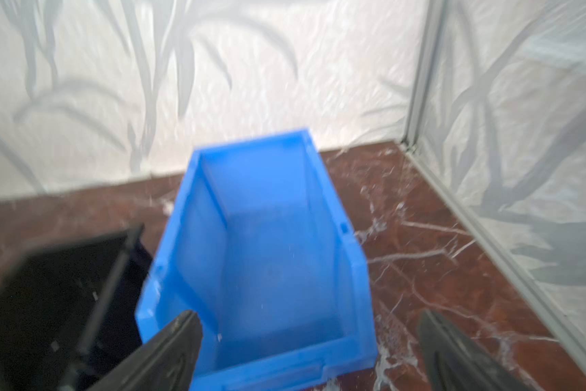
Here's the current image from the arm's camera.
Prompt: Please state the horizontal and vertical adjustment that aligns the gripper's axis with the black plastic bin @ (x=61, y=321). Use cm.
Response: left by 27.1 cm / down by 14.7 cm

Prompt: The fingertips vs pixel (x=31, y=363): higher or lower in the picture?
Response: higher

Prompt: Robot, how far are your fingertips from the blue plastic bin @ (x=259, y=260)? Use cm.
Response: 21.6 cm

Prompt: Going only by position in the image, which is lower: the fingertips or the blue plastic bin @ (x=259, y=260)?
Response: the fingertips

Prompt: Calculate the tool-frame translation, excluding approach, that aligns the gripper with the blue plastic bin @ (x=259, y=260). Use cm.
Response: left by 6.5 cm / down by 12.4 cm

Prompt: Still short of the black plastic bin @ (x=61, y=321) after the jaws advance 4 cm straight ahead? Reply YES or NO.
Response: YES

